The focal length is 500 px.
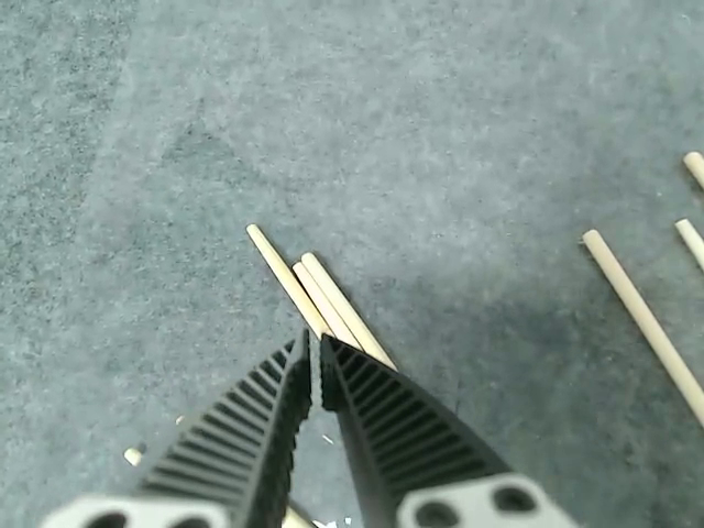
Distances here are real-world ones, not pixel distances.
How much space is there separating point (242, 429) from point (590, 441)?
4.97 inches

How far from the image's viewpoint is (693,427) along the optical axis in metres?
0.162

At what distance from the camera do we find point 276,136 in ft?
0.690

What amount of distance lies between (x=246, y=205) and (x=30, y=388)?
11.2 cm

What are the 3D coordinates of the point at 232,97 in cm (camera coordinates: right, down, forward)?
(-5.1, -7.4, 21.9)

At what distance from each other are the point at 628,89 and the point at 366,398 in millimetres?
170

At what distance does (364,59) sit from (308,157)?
0.165 ft

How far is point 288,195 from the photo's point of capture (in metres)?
0.203

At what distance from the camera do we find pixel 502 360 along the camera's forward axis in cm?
17.5

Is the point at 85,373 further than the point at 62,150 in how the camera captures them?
No

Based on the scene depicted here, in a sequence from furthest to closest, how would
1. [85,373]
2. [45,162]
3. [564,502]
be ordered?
[45,162], [85,373], [564,502]

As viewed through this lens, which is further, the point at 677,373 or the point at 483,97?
the point at 483,97

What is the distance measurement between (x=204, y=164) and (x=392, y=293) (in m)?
0.098

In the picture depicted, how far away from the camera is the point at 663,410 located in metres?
0.164

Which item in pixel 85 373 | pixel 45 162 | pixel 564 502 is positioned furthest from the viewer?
pixel 45 162

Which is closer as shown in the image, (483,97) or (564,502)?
(564,502)

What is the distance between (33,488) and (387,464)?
0.169m

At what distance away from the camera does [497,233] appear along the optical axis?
18.7 centimetres

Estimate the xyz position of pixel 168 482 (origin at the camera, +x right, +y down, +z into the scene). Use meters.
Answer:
(-0.029, 0.035, 0.081)

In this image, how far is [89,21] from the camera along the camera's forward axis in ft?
0.791

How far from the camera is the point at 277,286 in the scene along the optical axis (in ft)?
0.633

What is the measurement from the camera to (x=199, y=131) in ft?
0.710

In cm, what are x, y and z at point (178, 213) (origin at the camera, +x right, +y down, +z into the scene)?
(-7.1, -2.2, 20.7)
